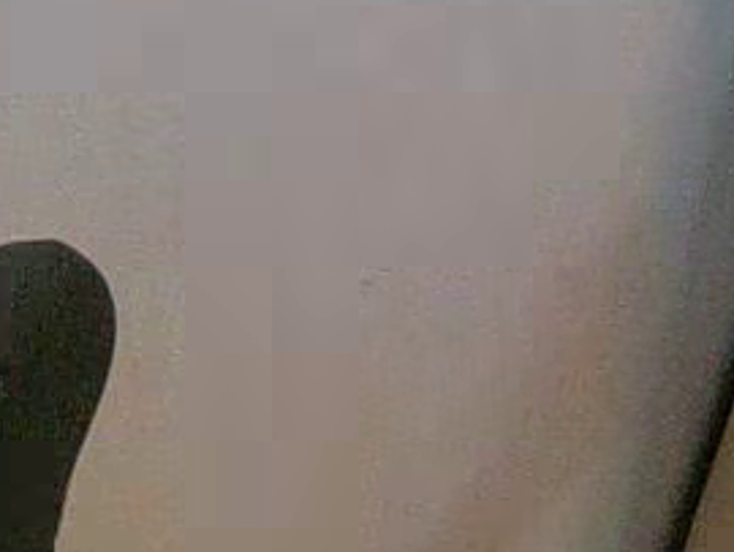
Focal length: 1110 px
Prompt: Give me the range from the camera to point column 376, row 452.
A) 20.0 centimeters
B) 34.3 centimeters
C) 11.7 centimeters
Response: B

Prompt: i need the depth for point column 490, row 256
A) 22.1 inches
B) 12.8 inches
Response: B

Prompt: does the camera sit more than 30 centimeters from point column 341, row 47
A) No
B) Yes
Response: A

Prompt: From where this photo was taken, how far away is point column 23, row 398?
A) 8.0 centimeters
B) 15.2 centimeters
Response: A

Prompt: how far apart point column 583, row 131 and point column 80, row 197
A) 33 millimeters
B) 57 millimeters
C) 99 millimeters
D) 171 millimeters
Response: D

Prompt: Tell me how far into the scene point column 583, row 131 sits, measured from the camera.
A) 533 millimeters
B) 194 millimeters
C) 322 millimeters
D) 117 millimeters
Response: C

